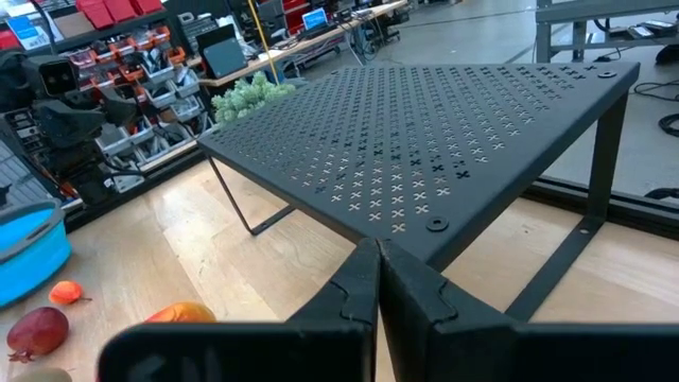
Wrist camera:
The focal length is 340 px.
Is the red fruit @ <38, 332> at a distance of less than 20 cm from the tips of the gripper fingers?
No
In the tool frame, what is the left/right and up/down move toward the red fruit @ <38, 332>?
32.3 cm left and 20.1 cm down
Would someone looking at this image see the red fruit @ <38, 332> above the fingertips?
No
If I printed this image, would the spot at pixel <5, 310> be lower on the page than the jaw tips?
Yes
